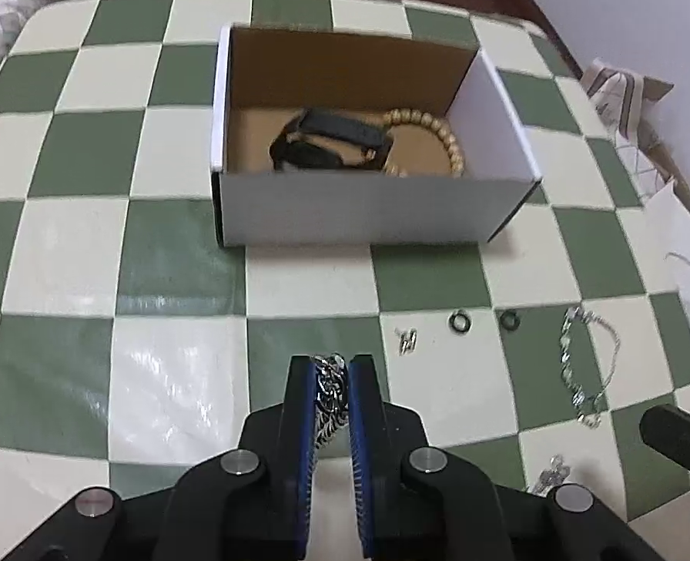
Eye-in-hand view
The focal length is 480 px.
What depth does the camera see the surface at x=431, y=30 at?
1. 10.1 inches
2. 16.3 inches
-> 2
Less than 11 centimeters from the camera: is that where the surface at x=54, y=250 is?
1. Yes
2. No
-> 2
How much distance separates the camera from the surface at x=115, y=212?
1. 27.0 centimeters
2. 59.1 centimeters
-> 1
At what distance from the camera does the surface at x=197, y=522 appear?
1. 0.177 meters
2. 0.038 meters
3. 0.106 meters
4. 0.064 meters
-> 4
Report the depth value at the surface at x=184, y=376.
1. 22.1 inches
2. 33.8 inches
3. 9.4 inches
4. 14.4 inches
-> 3
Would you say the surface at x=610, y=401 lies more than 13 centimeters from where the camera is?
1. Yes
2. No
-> 1
